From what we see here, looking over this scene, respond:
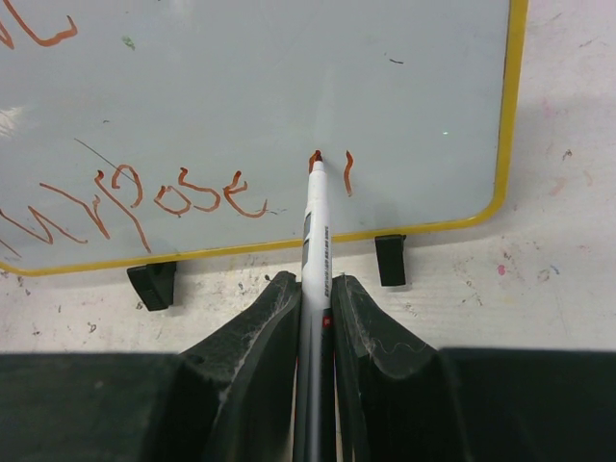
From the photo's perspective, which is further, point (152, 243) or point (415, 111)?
point (152, 243)

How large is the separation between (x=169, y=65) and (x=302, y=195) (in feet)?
0.257

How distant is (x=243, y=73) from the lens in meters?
0.157

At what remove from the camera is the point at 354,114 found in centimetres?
16.7

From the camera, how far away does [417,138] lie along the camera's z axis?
174mm

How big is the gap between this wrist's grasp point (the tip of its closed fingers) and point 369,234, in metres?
0.075

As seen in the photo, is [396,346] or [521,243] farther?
[521,243]

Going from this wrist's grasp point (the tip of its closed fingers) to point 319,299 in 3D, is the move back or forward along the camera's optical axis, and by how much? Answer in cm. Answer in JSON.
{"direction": "back", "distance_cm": 2.6}

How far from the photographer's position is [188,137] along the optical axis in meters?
0.181

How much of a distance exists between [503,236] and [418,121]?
88 millimetres

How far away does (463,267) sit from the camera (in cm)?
21.7

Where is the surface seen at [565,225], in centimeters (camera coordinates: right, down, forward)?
(13.2, -0.3, 20.7)

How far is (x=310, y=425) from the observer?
0.314 feet

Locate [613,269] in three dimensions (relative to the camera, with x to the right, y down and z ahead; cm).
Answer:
(14.8, 1.8, 19.5)

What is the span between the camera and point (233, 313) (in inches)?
9.88

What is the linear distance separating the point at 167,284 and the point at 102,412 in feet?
0.791

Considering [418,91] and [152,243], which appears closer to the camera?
[418,91]

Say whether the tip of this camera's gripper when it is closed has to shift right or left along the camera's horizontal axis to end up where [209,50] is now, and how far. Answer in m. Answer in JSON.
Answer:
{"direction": "left", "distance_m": 0.039}

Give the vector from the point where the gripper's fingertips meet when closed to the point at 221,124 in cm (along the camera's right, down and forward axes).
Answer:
(-3.8, -6.2, 2.5)

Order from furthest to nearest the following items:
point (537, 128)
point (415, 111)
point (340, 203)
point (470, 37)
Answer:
1. point (537, 128)
2. point (340, 203)
3. point (415, 111)
4. point (470, 37)

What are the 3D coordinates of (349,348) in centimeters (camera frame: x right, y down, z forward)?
(0.8, 2.3, 8.0)

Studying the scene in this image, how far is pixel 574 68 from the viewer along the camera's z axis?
230 millimetres

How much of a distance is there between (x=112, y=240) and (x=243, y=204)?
8.7 centimetres

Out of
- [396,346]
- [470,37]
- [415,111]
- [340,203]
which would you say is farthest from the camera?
[340,203]

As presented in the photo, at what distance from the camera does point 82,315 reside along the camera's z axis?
0.283m

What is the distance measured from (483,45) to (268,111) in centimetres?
8.3

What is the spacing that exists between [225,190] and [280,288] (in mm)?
91
